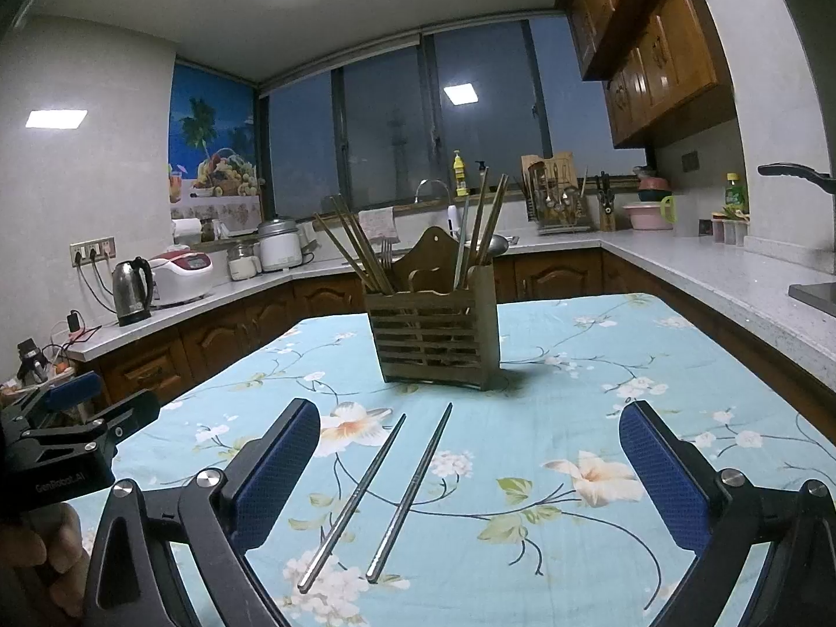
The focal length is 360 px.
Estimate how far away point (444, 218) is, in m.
1.978
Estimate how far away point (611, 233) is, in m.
1.568
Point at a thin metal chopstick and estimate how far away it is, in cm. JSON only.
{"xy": [322, 553], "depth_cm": 17.6}
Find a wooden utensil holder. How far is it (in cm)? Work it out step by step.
Pixel: (426, 335)
Edges: (373, 337), (497, 326)
Size in the image = sqrt((497 - 373)^2 + (337 - 326)^2) = 124 px
True size ≈ 15.5 cm
Distance = focal length * true size / size in the image = 360 * 15.5 / 124 = 45.0 cm
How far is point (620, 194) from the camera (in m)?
1.730
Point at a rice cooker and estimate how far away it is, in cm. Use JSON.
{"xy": [280, 248], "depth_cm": 184.5}
